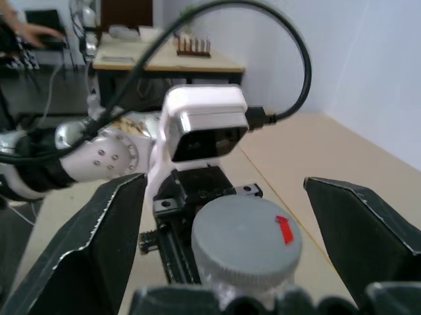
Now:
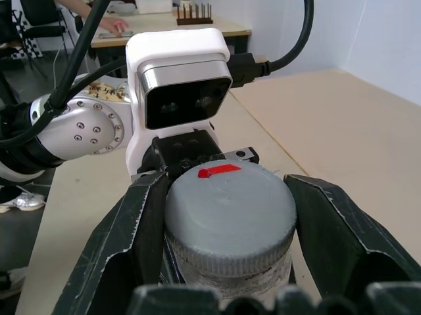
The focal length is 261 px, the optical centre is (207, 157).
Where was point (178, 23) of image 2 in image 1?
[178, 54]
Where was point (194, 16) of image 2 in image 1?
[193, 49]
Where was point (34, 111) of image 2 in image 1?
[60, 136]
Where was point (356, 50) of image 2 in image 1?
[340, 99]
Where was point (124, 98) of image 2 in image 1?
[143, 132]
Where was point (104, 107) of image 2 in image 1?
[125, 139]
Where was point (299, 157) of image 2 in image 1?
[285, 194]
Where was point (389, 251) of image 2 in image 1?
on the gripper
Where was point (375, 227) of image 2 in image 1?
on the gripper
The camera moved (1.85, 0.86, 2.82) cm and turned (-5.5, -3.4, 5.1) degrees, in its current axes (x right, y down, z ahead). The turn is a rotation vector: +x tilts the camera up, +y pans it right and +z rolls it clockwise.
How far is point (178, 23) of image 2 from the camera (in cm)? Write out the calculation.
Match in image 1: (178, 54)
Lens distortion: small
With the camera's turn undone = (178, 54) rotated by (5.5, 3.4, -5.1) degrees = (182, 27)
Parallax in x = 182 − 178 = 4 px, too small to triangulate
Depth by eye ≈ 129.9 cm
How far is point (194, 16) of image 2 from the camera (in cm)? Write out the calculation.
Match in image 1: (193, 49)
Lens distortion: small
With the camera's turn undone = (193, 49) rotated by (5.5, 3.4, -5.1) degrees = (197, 20)
Parallax in y = 20 − 16 = 4 px, too small to triangulate
Depth by eye ≈ 133.4 cm
